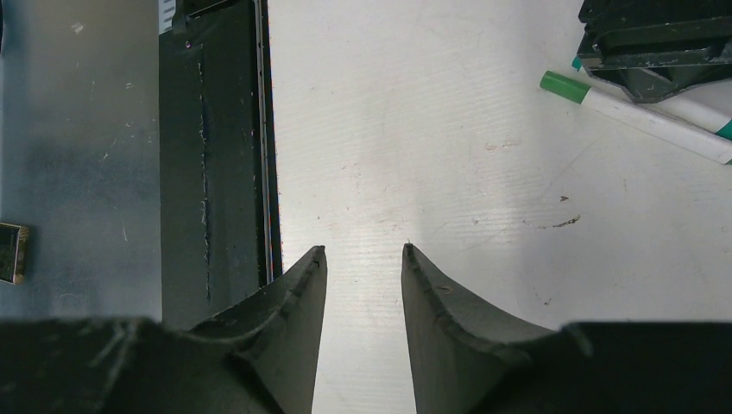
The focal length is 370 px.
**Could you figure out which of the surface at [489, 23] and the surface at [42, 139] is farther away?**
The surface at [42, 139] is the farther one.

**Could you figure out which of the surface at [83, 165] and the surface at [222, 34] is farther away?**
The surface at [83, 165] is the farther one.

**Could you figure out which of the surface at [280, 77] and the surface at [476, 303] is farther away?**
The surface at [280, 77] is the farther one.

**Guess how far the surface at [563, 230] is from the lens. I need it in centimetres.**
Estimated at 25.2 centimeters.

